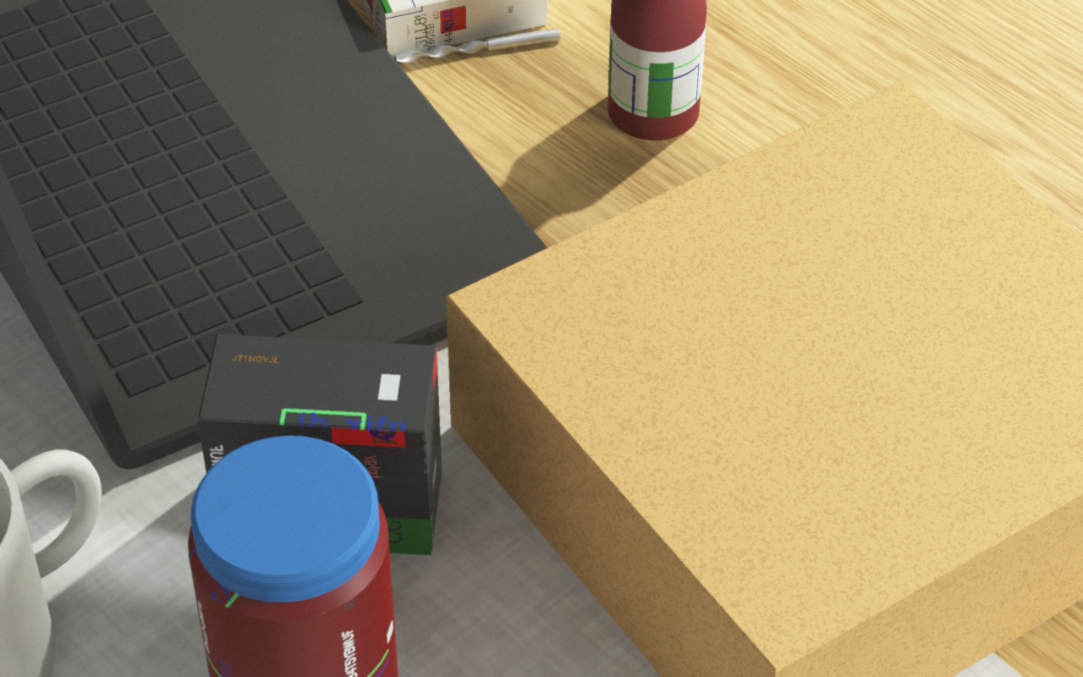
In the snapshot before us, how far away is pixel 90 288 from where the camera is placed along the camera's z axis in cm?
105.8

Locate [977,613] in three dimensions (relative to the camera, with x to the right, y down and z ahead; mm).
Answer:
(167, 105, 910)

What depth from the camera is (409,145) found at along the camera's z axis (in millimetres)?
1123

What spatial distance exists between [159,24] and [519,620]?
1.291 feet

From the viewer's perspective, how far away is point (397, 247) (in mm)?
1078

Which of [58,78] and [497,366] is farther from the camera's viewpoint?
[58,78]

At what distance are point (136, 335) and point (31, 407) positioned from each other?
0.055 metres

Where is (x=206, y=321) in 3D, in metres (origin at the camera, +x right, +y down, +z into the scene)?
(-0.147, -0.007, 1.045)

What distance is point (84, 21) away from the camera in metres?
1.181

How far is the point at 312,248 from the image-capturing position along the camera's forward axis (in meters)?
1.076

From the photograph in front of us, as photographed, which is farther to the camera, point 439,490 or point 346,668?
point 439,490

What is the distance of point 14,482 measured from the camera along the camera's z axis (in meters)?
0.885

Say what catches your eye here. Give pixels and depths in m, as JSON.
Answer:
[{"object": "mug", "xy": [27, 568], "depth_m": 0.890}]

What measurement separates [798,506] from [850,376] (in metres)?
0.070

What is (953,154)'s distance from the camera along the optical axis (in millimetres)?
1018

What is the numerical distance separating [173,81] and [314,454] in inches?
13.94

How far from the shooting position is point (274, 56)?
45.88 inches
